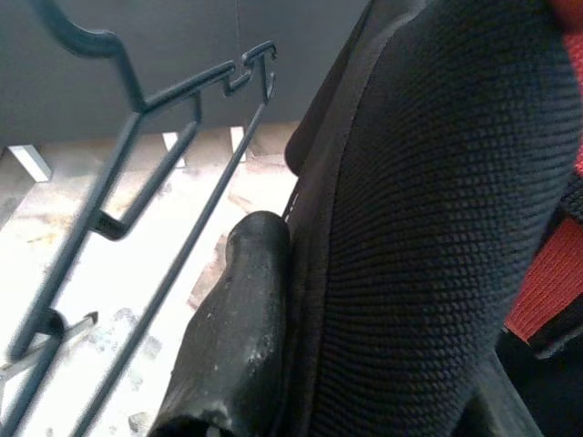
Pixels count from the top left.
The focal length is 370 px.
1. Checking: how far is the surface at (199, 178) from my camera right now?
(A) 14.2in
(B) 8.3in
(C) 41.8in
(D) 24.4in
(C) 41.8in
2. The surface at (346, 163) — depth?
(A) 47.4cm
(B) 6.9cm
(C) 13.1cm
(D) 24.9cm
(B) 6.9cm
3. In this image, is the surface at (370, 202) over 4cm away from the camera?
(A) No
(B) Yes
(B) Yes
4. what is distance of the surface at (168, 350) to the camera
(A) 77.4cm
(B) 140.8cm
(A) 77.4cm
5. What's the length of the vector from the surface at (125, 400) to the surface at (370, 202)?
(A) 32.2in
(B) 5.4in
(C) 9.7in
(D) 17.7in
(A) 32.2in
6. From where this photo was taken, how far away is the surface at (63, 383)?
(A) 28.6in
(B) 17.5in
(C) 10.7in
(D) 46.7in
(A) 28.6in
